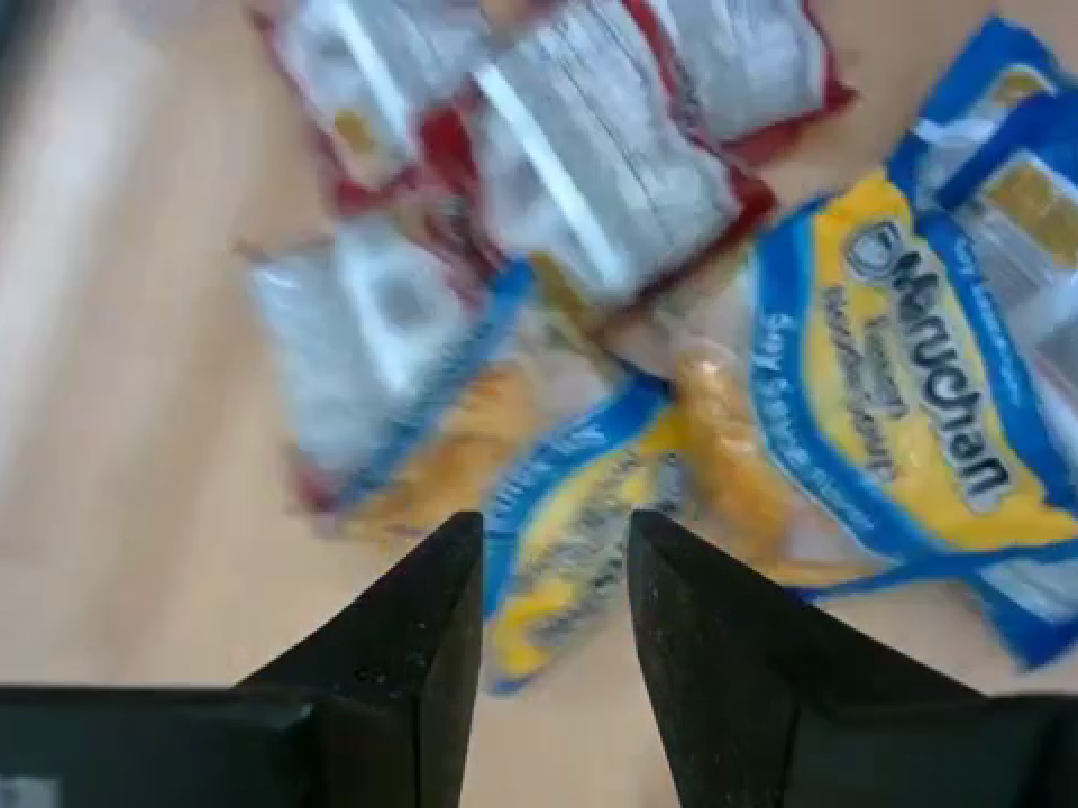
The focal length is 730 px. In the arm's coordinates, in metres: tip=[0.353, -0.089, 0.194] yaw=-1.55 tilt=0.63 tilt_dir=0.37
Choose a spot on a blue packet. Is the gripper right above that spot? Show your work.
Blue packet: pixel (1029, 164)
Going straight down, the gripper lands at: (633, 569)
Offset right in the image ~ 0.147 m
Offset up in the image ~ 0.135 m
Image right, in the arm's axes = (cos(yaw), sin(yaw)) = (cos(-1.55), sin(-1.55)) = (0.021, -1.000)
Image up, in the arm's axes = (-sin(yaw), cos(yaw)) = (1.000, 0.021)
Move = offset right * image right + offset up * image up = 0.147 * (0.021, -1.000) + 0.135 * (1.000, 0.021) = (0.138, -0.144) m
New position = tip + move = (0.353, -0.089) + (0.138, -0.144) = (0.491, -0.233) m
Distance to move = sqrt(0.138**2 + (-0.144)**2) = 0.199 m
Lined up (within 0.02 m)? 0.199 >= 0.02, so no
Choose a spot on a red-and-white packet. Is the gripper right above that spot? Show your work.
Red-and-white packet: pixel (609, 198)
Going straight down, the gripper lands at: (633, 569)
Offset right in the image ~ 0.002 m
Offset up in the image ~ 0.144 m
Image right, in the arm's axes = (cos(yaw), sin(yaw)) = (cos(-1.55), sin(-1.55)) = (0.021, -1.000)
Image up, in the arm's axes = (-sin(yaw), cos(yaw)) = (1.000, 0.021)
Move = offset right * image right + offset up * image up = 0.002 * (0.021, -1.000) + 0.144 * (1.000, 0.021) = (0.144, 0.001) m
New position = tip + move = (0.353, -0.089) + (0.144, 0.001) = (0.497, -0.088) m
Distance to move = sqrt(0.144**2 + 0.001**2) = 0.144 m
Lined up (within 0.02 m)? 0.144 >= 0.02, so no
